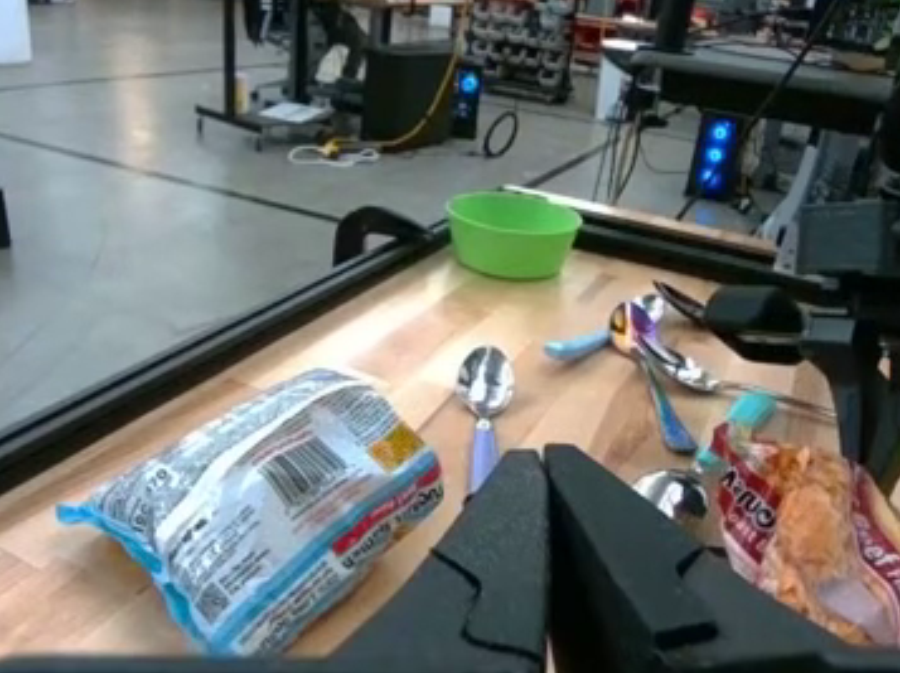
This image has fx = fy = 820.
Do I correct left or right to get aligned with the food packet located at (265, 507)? Left.
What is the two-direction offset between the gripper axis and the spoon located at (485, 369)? 0.3 centimetres to the right / 13.5 centimetres down.
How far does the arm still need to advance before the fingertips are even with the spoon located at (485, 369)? Roughly 37.1 centimetres.
